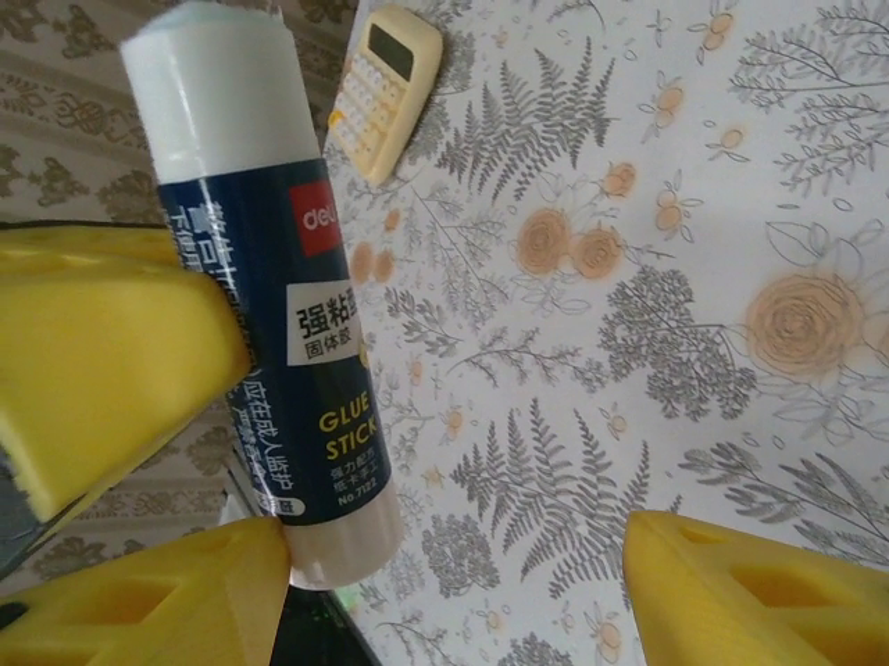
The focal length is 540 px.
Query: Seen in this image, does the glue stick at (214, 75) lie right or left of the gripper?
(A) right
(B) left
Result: B
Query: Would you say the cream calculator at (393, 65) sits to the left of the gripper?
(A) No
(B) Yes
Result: B
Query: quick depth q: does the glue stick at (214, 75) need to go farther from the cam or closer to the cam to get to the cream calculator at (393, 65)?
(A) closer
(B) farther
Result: B
